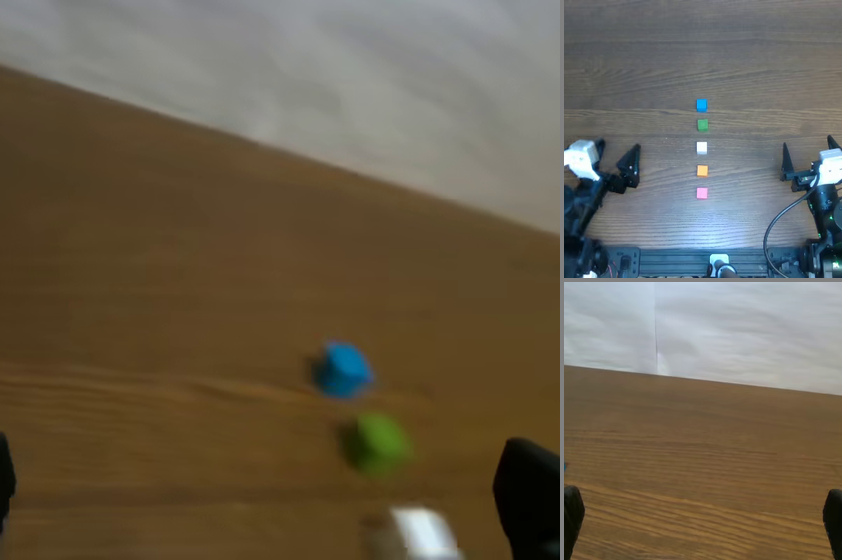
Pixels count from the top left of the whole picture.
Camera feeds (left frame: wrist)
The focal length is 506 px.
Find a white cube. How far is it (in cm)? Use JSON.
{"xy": [427, 534], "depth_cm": 28.1}
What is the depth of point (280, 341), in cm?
39.0
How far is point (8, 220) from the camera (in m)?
0.365
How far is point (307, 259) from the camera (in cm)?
49.6
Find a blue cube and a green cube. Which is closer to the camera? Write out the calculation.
Blue cube: at (341, 369), depth ≈ 35.4 cm
Green cube: at (379, 443), depth ≈ 31.3 cm
Depths: 31.3 < 35.4
Closer: green cube
